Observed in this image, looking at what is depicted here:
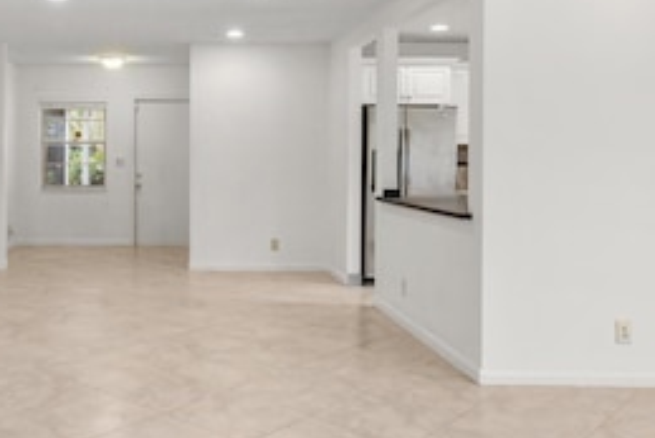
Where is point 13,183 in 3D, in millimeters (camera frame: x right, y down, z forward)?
(-4347, -474, 8598)

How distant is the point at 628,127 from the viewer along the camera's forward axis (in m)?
4.20

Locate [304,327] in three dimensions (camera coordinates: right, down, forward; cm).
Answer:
(-22, 80, 520)

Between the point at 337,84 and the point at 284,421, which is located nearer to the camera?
the point at 284,421

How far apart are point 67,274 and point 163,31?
2.78 metres

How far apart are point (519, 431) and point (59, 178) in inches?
284

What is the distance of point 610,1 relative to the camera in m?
4.12

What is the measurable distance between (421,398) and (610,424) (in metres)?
0.85

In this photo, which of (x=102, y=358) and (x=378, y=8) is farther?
(x=378, y=8)

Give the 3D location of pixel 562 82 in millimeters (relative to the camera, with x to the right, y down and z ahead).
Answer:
(1249, -786, 4110)

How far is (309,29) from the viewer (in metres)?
6.65

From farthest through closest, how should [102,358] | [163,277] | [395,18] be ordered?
1. [163,277]
2. [395,18]
3. [102,358]

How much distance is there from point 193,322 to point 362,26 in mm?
3190

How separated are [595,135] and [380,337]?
1.92 m

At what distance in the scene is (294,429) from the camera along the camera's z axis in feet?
10.7

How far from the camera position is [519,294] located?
4180 millimetres

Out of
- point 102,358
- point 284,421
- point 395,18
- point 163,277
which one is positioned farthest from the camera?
point 163,277

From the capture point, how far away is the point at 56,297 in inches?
226

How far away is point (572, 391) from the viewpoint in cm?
417

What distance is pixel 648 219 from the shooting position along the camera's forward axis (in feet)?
14.0

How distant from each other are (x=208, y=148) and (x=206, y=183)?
405 millimetres

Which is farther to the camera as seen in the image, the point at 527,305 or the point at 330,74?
the point at 330,74

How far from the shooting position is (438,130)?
21.2 feet
